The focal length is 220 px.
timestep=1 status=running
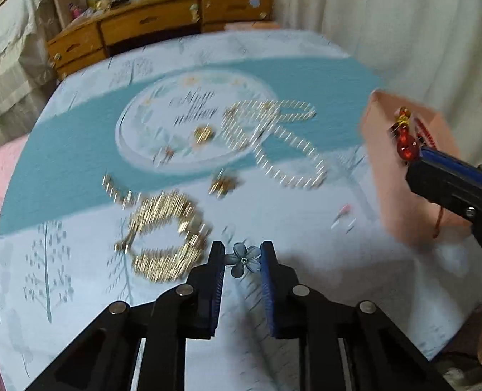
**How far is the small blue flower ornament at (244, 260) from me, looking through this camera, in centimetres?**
about 14.3 centimetres

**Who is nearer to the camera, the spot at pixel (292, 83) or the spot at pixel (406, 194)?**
the spot at pixel (406, 194)

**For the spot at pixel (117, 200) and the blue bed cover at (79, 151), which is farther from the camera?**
the blue bed cover at (79, 151)

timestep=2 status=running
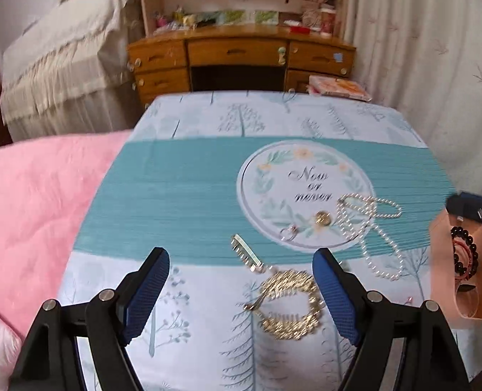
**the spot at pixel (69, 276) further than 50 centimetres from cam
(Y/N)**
N

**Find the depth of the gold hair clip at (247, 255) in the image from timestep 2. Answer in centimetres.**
about 23.5 centimetres

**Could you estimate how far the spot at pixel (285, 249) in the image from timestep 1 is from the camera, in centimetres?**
about 16.1 centimetres

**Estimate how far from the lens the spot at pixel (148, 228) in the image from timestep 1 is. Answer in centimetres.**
about 17.0 centimetres

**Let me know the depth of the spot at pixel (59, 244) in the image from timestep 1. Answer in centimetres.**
about 15.8 centimetres

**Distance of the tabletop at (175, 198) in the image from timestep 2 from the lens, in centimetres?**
about 28.9 centimetres

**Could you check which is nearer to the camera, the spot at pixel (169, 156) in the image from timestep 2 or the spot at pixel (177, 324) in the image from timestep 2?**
the spot at pixel (177, 324) in the image from timestep 2

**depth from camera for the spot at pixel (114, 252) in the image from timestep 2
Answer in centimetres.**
about 23.5 centimetres

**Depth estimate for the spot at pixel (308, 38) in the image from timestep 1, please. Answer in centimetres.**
about 40.1 centimetres

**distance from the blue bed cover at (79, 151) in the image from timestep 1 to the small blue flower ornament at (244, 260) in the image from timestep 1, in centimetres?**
about 24.3 centimetres

